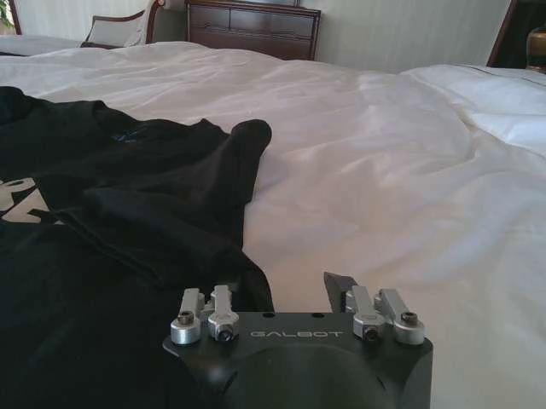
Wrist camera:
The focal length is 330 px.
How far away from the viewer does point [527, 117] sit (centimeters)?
Point [527, 117] sits 58.1 cm from the camera.
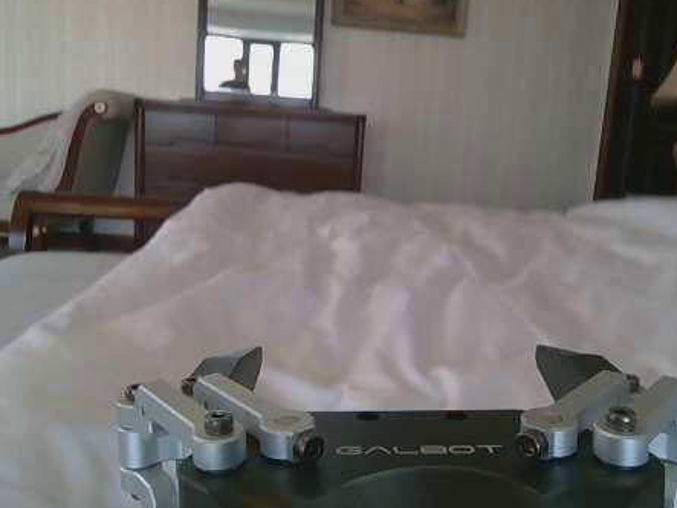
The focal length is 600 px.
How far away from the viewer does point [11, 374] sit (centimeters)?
Point [11, 374] sits 39.2 cm from the camera.
